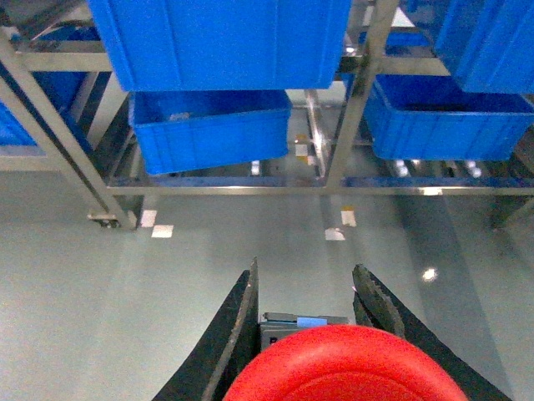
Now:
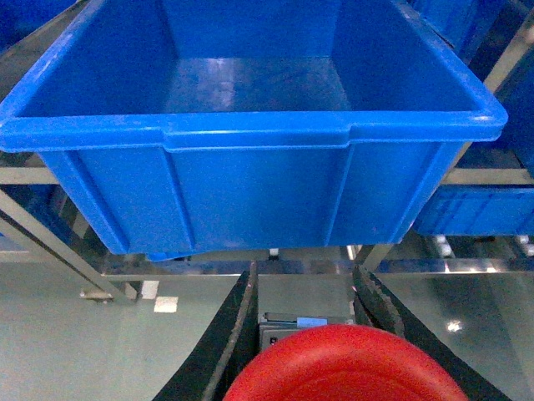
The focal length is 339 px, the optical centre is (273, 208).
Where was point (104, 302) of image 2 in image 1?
[108, 226]
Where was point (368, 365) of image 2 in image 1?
on the gripper
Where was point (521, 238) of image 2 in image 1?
[469, 163]
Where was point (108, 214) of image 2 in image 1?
[122, 41]
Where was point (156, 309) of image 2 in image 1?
[154, 234]
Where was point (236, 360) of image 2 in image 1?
on the gripper
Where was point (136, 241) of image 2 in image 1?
[140, 74]
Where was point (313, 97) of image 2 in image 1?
hidden
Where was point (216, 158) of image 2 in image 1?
out of view
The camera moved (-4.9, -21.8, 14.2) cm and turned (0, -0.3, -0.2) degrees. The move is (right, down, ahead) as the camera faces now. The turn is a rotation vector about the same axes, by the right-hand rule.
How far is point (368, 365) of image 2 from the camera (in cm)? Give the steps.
Match in image 1: it moves with the camera, so can't triangulate
Depth by eye ≈ 6.2 cm
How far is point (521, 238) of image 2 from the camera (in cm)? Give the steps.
Match in image 1: (469, 163)
Lens distortion: small
Without the rotation = (469, 163) rotated by (0, 0.3, 0.2) degrees = (472, 164)
Parallax in y = 164 − 238 = -74 px
Pixels from centre = 164 − 208 = -44 px
Depth = (focal length × move down − pixels from centre × move ahead) / parallax = (339 × (-21.8) − (-44) × 14.2) / (-74) = (-7390.2 − (-624.8)) / (-74) = -6765.4 / (-74) = 91.4 cm
